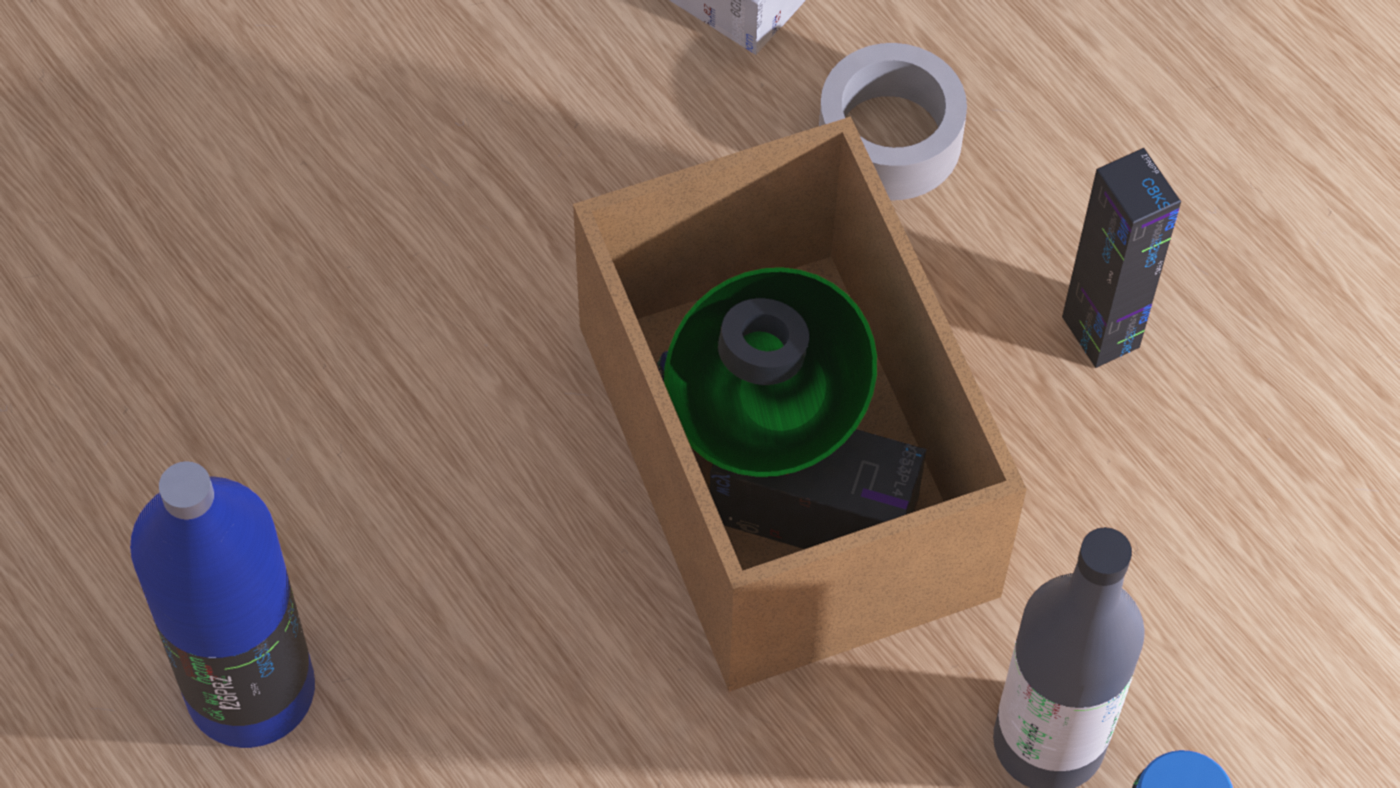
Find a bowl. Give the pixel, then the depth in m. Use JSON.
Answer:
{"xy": [782, 410], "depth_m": 2.052}

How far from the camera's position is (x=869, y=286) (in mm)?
2130

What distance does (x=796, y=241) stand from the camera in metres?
2.174

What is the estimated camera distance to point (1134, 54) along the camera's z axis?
2.300m

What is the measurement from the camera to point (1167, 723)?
204.9cm

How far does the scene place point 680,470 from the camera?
6.426 ft

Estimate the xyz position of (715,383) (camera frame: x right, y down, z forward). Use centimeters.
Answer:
(1.0, -0.7, 206.3)

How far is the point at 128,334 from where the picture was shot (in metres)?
2.181

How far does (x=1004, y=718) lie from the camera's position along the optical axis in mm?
1985

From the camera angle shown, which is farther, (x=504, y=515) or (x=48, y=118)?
(x=48, y=118)

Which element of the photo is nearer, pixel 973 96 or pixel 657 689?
pixel 657 689

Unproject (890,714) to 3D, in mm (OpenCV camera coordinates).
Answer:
(128, 216, 2051)

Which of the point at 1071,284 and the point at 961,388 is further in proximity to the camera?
the point at 1071,284

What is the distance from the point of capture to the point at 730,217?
6.921 ft

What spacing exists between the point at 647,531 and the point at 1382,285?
0.567m

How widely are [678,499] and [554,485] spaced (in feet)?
0.499

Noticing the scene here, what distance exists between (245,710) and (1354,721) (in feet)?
2.425

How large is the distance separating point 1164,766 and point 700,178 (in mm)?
496
